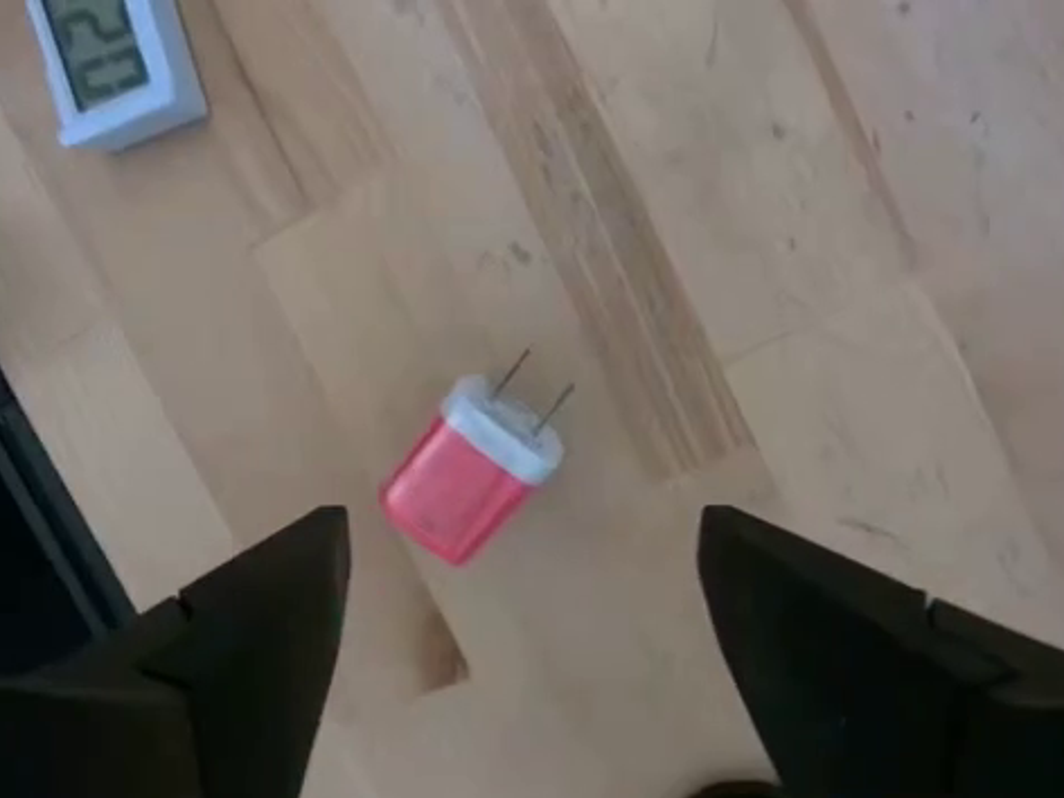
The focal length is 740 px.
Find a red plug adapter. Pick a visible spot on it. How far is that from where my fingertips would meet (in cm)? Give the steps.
Where the fingertips would meet: pixel (524, 538), depth ≈ 10.9 cm
Red plug adapter: pixel (485, 454), depth ≈ 15.7 cm
Ahead = object depth - fingertip depth = 15.7 - 10.9 = 4.8 cm
Right of the fingertips ≈ -0.3 cm
Down from the fingertips ≈ -1.0 cm
Total distance = √(ahead² + right² + down²) = √(4.8² + (-0.3)² + (-1.0)²) = 4.9 cm
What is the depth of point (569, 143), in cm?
16.7
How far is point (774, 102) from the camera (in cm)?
15.6
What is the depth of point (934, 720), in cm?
6.2
